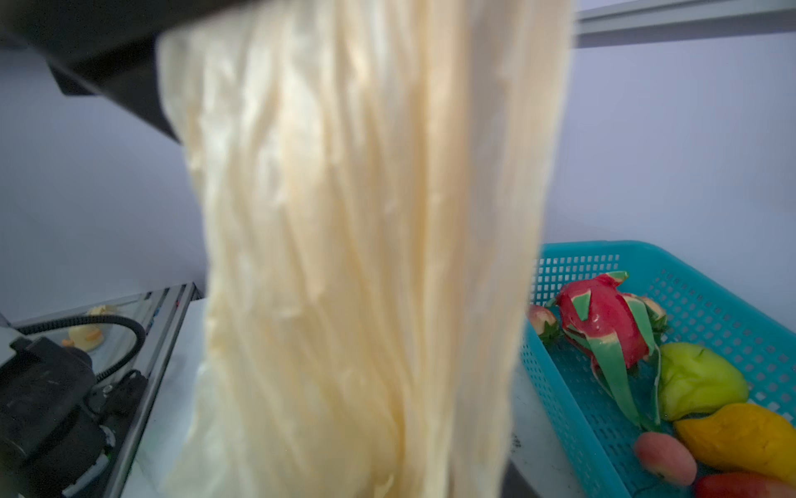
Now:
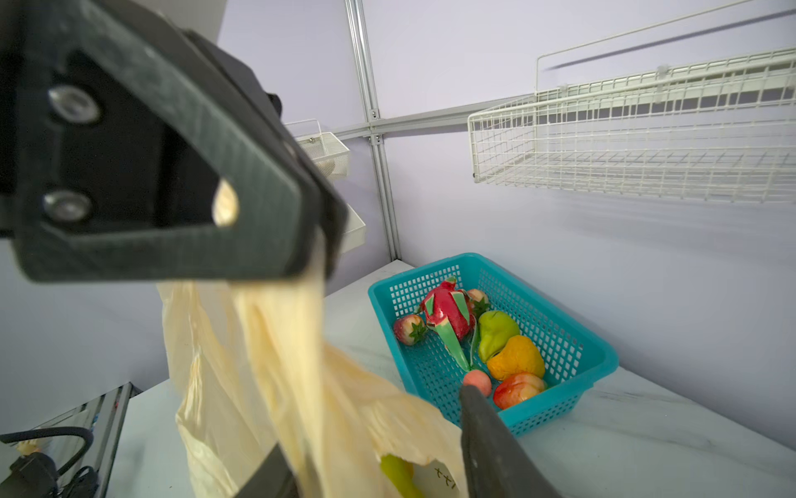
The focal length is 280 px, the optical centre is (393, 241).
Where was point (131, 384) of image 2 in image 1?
[194, 284]
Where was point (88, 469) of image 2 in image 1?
[136, 374]
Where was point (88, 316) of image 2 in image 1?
[157, 202]
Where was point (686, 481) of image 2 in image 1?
out of view
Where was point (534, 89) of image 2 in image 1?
out of view
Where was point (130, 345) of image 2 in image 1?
[196, 244]
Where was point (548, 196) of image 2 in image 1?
out of view
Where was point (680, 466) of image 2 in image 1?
out of view
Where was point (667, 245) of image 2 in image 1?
out of view
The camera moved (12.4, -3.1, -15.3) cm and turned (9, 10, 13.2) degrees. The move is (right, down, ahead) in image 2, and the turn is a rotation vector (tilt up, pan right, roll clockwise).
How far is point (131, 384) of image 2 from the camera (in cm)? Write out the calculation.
Same point in image 1: (194, 284)
Lens distortion: small, but non-square pixels can throw off triangulation
Estimated depth ≈ 62.2 cm
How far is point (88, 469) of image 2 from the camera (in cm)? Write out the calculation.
Same point in image 1: (136, 374)
Lens distortion: small, but non-square pixels can throw off triangulation
Estimated depth ≈ 43.4 cm
